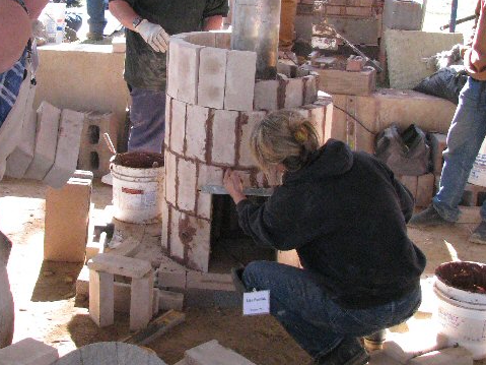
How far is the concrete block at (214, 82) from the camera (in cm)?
408.6
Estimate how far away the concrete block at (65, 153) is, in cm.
348.0
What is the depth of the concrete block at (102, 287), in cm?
403.9
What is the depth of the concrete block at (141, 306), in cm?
401.6
